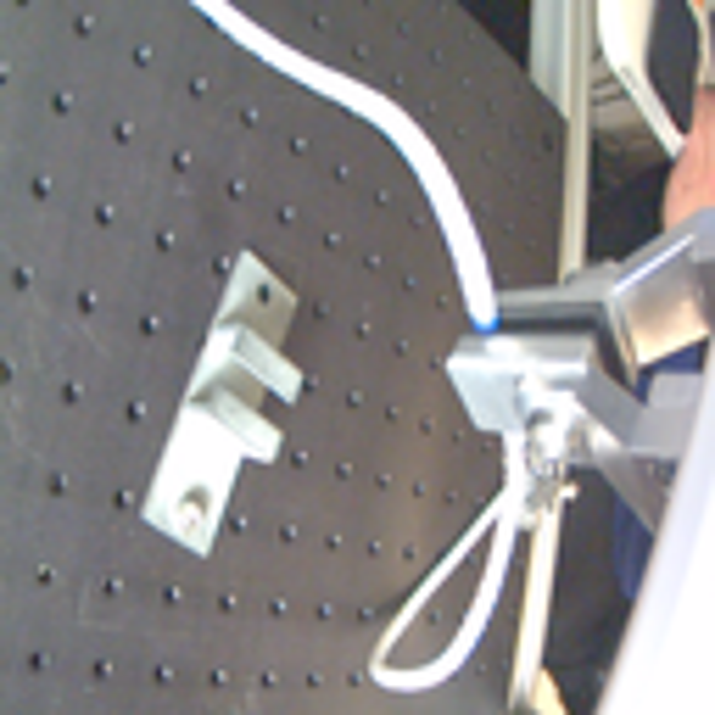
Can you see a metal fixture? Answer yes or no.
Yes.

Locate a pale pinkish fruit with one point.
I don't see any pale pinkish fruit in this image.

